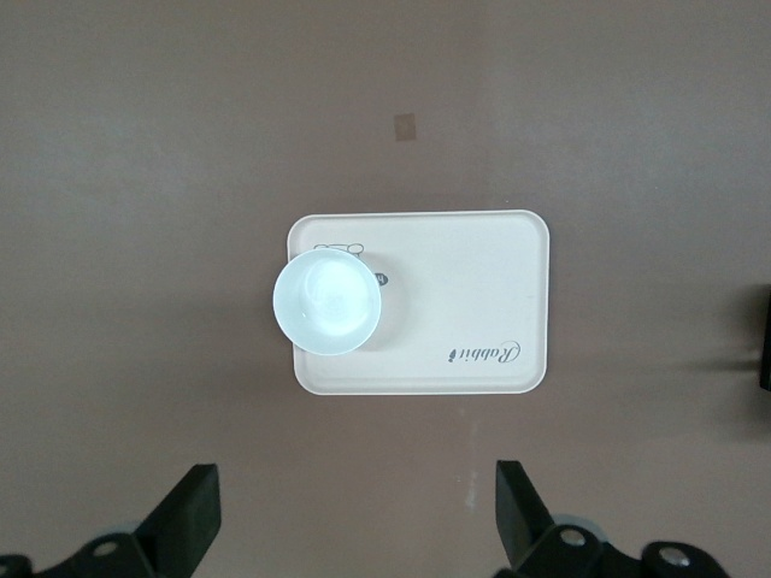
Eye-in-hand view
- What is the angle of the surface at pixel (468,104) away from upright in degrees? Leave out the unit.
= 90
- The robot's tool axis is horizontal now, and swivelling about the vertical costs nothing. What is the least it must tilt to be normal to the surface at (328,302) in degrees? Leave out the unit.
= 89
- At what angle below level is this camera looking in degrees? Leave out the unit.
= 82
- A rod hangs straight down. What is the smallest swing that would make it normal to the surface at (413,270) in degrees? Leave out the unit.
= 1
